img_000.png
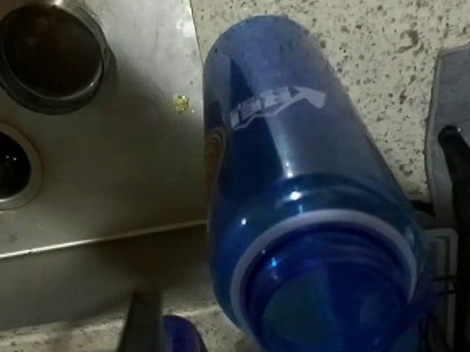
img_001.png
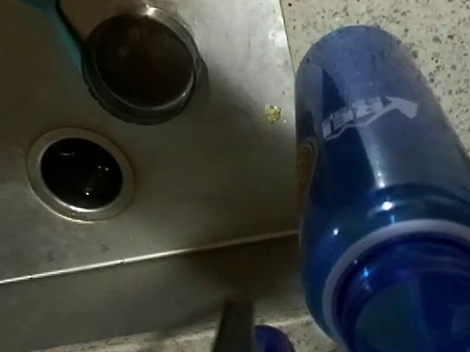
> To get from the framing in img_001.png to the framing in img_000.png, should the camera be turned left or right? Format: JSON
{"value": "right"}
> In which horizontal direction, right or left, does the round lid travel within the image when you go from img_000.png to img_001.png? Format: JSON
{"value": "right"}
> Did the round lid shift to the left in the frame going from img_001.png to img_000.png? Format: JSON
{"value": "yes"}
